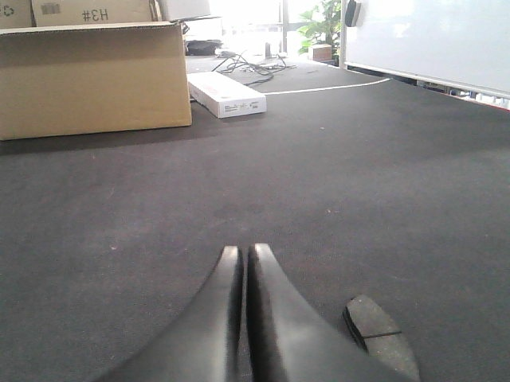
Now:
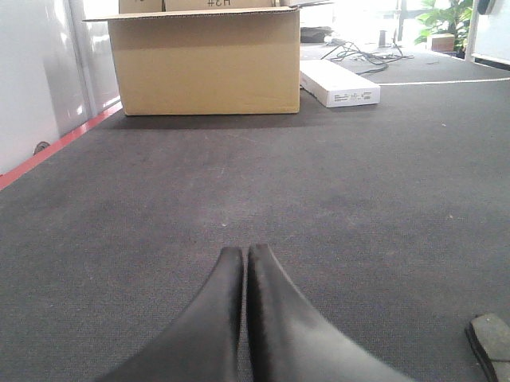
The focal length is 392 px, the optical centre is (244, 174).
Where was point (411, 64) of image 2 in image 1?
[294, 73]
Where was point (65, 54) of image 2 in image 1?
out of view
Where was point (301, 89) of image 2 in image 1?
[193, 101]
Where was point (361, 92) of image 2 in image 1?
[249, 102]
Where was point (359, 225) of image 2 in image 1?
[250, 230]
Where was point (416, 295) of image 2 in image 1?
[300, 289]
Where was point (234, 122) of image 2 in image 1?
[125, 139]
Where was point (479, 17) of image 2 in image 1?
[347, 28]
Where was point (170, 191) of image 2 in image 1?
[52, 219]
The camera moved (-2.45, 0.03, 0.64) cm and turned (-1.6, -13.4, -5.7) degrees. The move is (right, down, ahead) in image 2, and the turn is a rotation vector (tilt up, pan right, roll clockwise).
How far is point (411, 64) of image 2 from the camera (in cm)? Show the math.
Same point in image 1: (294, 73)
Lens distortion: small
Without the rotation = (294, 73) rotated by (1.6, 13.4, 5.7) degrees = (404, 65)
Shift in x = 404 - 411 = -7 px, too small to triangulate
Depth by eye ≈ 166.1 cm
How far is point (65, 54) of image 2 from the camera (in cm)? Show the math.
Same point in image 1: out of view, so can't triangulate
Depth by eye ≈ 97.6 cm
